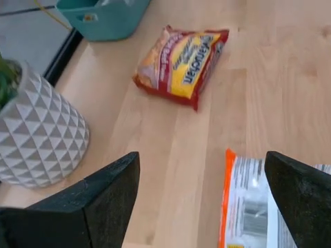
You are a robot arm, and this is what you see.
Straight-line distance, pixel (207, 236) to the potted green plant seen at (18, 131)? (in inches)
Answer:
8.6 inches
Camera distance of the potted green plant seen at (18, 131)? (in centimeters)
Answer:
23.6 centimeters
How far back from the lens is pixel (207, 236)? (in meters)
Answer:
0.221 meters
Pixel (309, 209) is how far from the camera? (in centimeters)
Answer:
7.1 centimeters
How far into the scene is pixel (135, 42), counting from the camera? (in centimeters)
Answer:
43.7 centimeters
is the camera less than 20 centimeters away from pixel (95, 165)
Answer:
no
